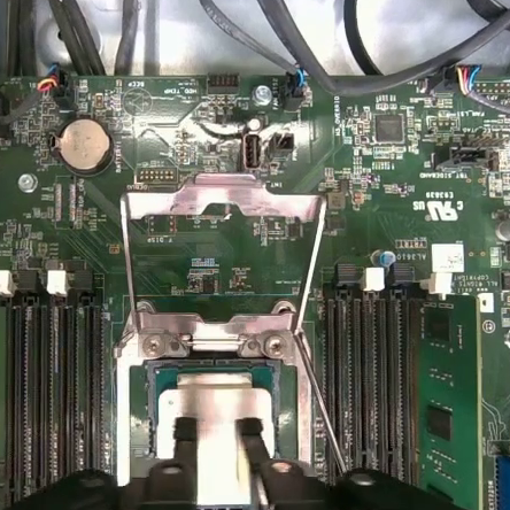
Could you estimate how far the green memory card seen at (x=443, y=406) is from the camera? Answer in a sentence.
It's about 15.8 cm away.
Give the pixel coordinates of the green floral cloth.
I don't see any green floral cloth in this image.
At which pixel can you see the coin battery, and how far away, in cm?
(x=85, y=148), 17.7 cm
